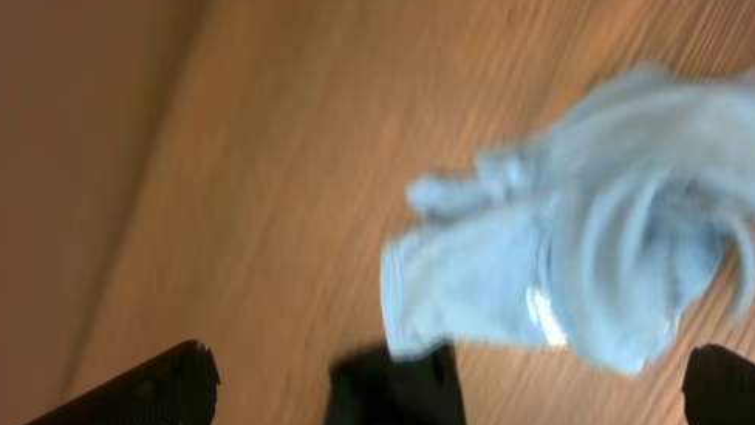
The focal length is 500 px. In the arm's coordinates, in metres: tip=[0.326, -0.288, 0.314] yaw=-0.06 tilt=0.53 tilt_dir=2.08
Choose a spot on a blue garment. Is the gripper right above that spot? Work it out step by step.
Blue garment: at (562, 251)
Spot straight below the gripper: (566, 242)
Offset right in the image ≈ -0.004 m
Offset up in the image ≈ -0.005 m
Image right, in the arm's axes = (cos(yaw), sin(yaw)) = (cos(-0.06), sin(-0.06)) = (0.998, -0.060)
Image up, in the arm's axes = (-sin(yaw), cos(yaw)) = (0.060, 0.998)
Move = offset right · image right + offset up · image up = -0.004 · (0.998, -0.060) + (-0.005) · (0.060, 0.998) = (-0.004, -0.005) m
Target = tip + move = (0.326, -0.288) + (-0.004, -0.005) = (0.322, -0.293) m
Length of the move = √((-0.004)² + (-0.005)²) = 0.006 m
Lined up (within 0.02 m)? 0.006 < 0.02, so yes
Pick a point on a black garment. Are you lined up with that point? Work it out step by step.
Black garment: at (396, 422)
Spot straight below the gripper: (566, 242)
Offset right in the image ≈ -0.141 m
Offset up in the image ≈ -0.159 m
Image right, in the arm's axes = (cos(yaw), sin(yaw)) = (cos(-0.06), sin(-0.06)) = (0.998, -0.060)
Image up, in the arm's axes = (-sin(yaw), cos(yaw)) = (0.060, 0.998)
Move = offset right · image right + offset up · image up = -0.141 · (0.998, -0.060) + (-0.159) · (0.060, 0.998) = (-0.150, -0.150) m
Target = tip + move = (0.326, -0.288) + (-0.150, -0.150) = (0.176, -0.438) m
Length of the move = √((-0.150)² + (-0.150)²) = 0.212 m
Lined up (within 0.02 m)? 0.212 ≥ 0.02, so no
